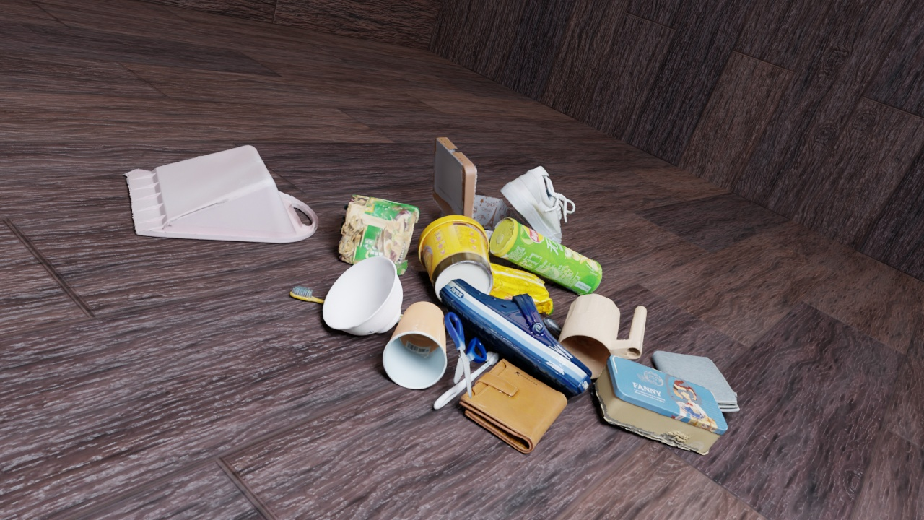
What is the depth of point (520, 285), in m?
1.110
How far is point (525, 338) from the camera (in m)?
0.880
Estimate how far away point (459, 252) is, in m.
1.004
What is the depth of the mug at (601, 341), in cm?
97.7
